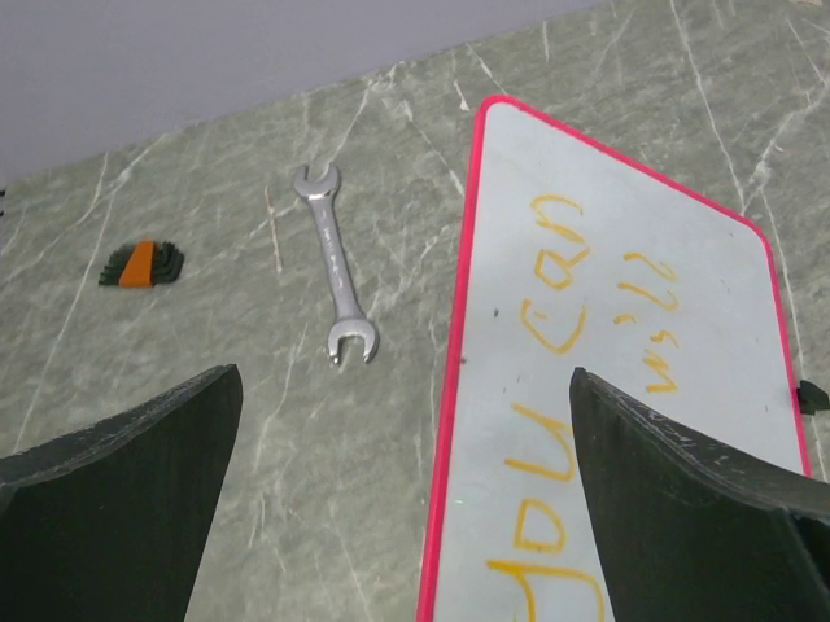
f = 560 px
how far is the hand from the board located at (617, 281) at the finger tips
[a] 10 inches
[b] 18 inches

[a]

